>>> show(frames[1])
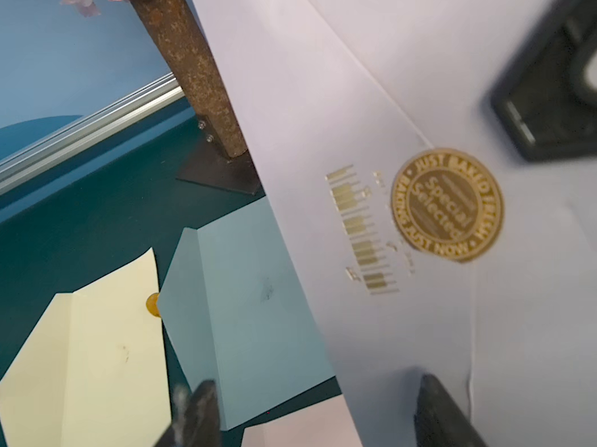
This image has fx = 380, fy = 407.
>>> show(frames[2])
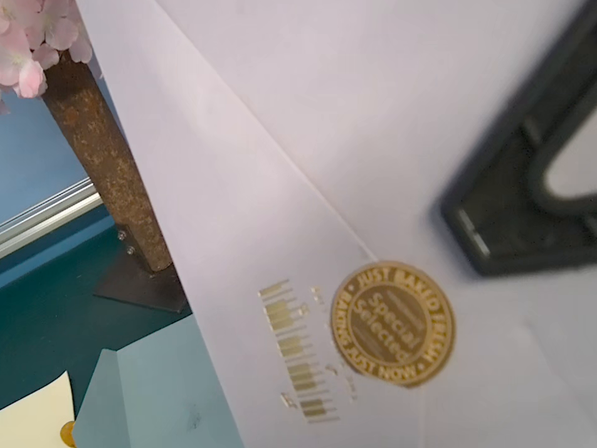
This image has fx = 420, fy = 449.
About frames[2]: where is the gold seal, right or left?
Right.
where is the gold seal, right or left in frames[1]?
Right.
